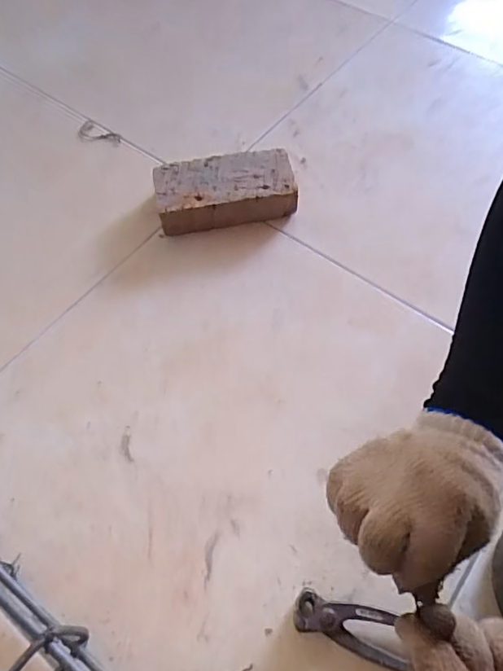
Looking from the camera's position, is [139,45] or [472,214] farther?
[139,45]

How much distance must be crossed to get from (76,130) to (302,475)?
572mm

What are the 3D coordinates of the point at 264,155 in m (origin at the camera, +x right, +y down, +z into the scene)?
(0.017, -0.235, 0.658)

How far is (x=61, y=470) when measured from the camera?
0.508 m

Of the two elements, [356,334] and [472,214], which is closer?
[356,334]

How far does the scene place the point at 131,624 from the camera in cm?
43.9

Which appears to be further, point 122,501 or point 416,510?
point 122,501

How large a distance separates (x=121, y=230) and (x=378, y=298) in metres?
0.333

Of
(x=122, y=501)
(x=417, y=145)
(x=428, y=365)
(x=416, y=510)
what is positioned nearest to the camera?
(x=416, y=510)

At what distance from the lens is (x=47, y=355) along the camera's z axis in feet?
1.848

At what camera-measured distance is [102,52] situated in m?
1.162

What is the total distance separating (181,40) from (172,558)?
3.269 feet

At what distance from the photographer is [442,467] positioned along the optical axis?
1.098ft

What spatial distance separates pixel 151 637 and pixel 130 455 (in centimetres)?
16.3

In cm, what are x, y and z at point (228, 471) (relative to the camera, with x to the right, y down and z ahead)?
(-2.3, 13.6, 50.3)

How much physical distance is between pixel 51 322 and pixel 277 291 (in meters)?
0.265

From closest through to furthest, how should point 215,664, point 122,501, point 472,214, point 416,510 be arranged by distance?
1. point 416,510
2. point 215,664
3. point 122,501
4. point 472,214

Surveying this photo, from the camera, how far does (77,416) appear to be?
1.755 feet

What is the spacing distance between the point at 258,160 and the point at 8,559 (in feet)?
1.717

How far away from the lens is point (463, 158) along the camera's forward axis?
73.2cm

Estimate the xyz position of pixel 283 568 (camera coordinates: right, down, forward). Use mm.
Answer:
(29, 213, 463)

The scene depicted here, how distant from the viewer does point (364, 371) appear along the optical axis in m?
0.549

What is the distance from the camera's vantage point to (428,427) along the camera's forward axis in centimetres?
38.7
